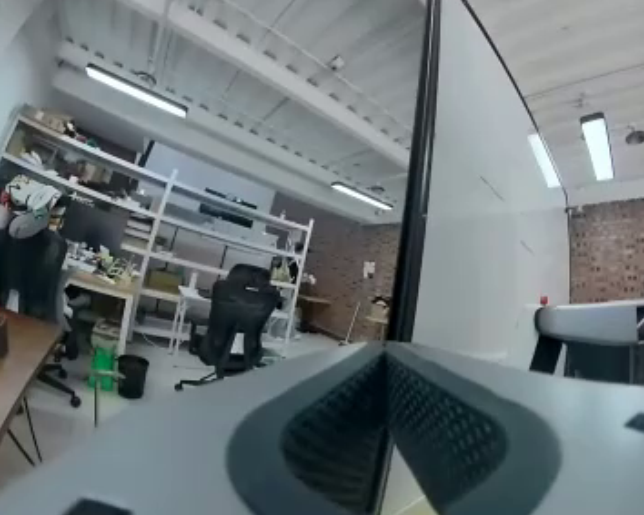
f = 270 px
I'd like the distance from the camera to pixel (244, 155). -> Its depth is about 478 cm.
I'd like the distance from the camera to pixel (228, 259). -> Its depth is about 598 cm.
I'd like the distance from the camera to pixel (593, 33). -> Its depth is about 100 cm.
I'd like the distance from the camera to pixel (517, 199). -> Its depth is about 48 cm.
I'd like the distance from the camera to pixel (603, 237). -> Its depth is about 259 cm.
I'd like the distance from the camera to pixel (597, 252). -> Its depth is about 264 cm.
